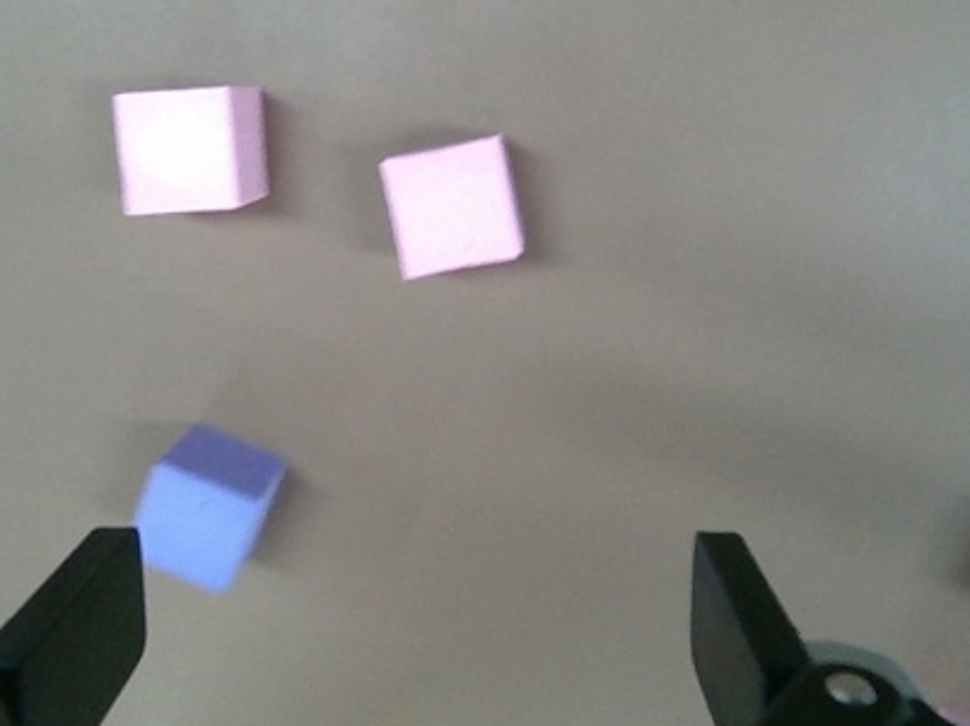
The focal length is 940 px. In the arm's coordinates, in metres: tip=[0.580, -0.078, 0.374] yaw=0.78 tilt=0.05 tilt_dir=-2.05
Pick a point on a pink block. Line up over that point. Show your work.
Pink block: at (454, 215)
Spot straight below the gripper: (491, 271)
Offset right in the image ≈ -0.016 m
Offset up in the image ≈ 0.038 m
Image right, in the arm's axes = (cos(yaw), sin(yaw)) = (cos(0.78), sin(0.78)) = (0.711, 0.703)
Image up, in the arm's axes = (-sin(yaw), cos(yaw)) = (-0.703, 0.711)
Move = offset right · image right + offset up · image up = -0.016 · (0.711, 0.703) + 0.038 · (-0.703, 0.711) = (-0.038, 0.016) m
Target = tip + move = (0.580, -0.078) + (-0.038, 0.016) = (0.542, -0.062) m
Length of the move = √((-0.038)² + 0.016²) = 0.041 m
Already lined up (within 0.02 m)? 0.041 ≥ 0.02, so no
